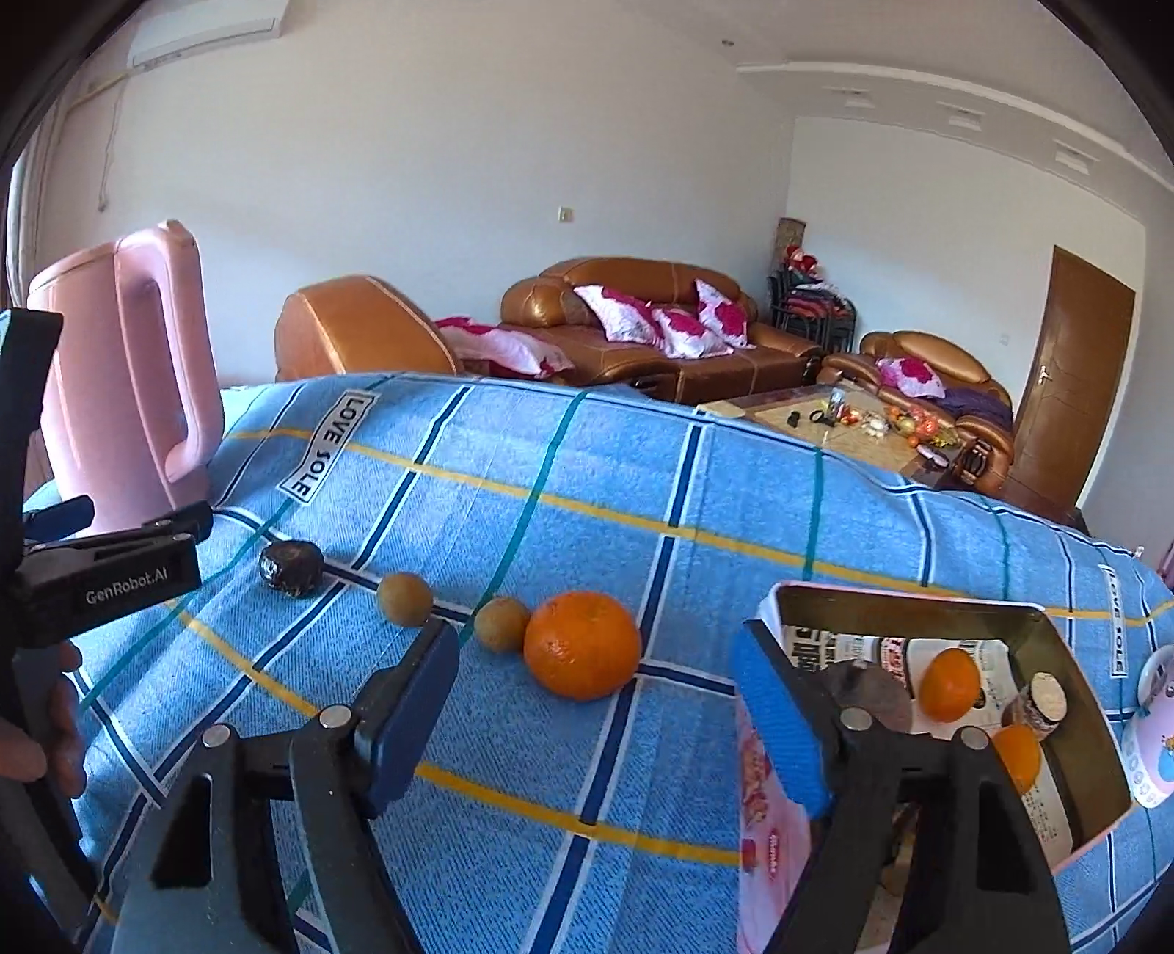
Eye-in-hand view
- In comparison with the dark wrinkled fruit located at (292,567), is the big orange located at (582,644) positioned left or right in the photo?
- right
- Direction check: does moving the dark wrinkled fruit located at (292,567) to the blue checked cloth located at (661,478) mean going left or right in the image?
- right
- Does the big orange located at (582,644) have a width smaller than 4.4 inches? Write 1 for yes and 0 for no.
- 1
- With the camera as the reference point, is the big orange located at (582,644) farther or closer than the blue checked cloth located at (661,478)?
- closer
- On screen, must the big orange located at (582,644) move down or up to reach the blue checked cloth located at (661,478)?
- up
